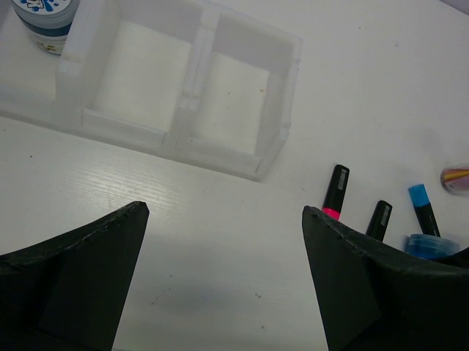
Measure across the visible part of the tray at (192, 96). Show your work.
Actual span ≈ 34.4 cm
Opposite edges: (14, 35), (291, 106)
Apparent span = √((291 − 14)² + (106 − 35)²) = 286 px
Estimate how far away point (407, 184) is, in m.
0.478
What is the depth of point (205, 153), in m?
0.348
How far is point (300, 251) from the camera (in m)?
0.405
